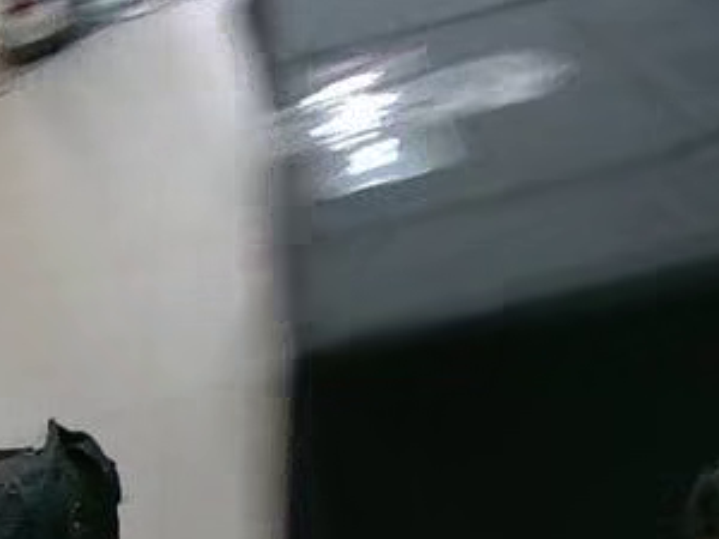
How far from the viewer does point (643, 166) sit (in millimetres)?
334

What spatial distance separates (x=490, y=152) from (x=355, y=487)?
0.142m

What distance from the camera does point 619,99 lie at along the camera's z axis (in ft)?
1.253

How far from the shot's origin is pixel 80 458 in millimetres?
95

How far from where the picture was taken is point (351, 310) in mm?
302

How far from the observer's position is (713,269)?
0.277 metres

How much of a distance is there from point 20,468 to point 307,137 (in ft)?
1.117

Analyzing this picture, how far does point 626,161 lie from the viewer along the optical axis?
0.340m

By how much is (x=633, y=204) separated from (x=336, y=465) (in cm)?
12.5

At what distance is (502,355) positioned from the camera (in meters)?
0.284

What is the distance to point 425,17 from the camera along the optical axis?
1.708 feet

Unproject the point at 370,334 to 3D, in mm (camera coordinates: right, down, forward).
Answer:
(3, 19, 291)

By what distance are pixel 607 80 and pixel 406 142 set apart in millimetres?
85

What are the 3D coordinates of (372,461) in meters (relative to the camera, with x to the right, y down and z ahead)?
(0.004, 0.058, 0.291)

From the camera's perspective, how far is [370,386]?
28.9 centimetres

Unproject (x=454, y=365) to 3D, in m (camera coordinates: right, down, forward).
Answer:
(0.028, 0.028, 0.286)

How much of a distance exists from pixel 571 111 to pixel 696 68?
5.4 centimetres

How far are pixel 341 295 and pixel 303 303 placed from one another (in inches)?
0.49
